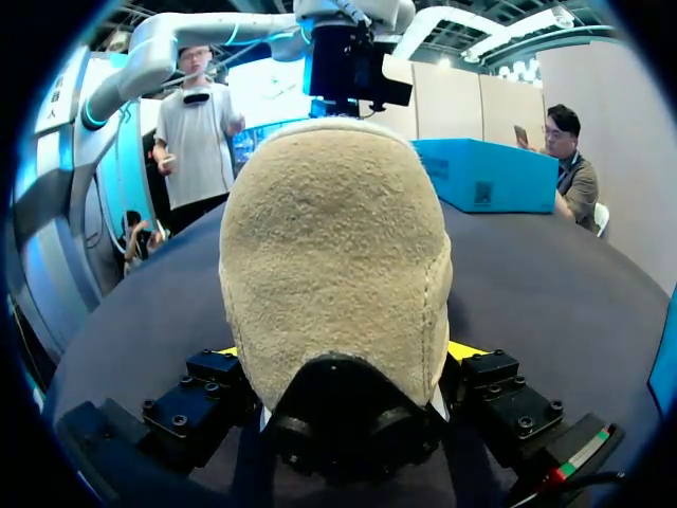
Looking through the camera, the spot at (x=456, y=395) is about 69 mm away.
Comparing the spot at (x=198, y=145) with the spot at (x=518, y=343), the nearer to the camera is the spot at (x=518, y=343).
In the real scene, the spot at (x=449, y=87) and the spot at (x=527, y=185) are separated by 2205 mm, point to point.
The image puts the spot at (x=527, y=185) at a depth of 353 mm.
In this image, the depth of the spot at (x=449, y=87) is roughly 1660 mm.
From the viewpoint of this photo, the spot at (x=361, y=168) is 55 mm away.
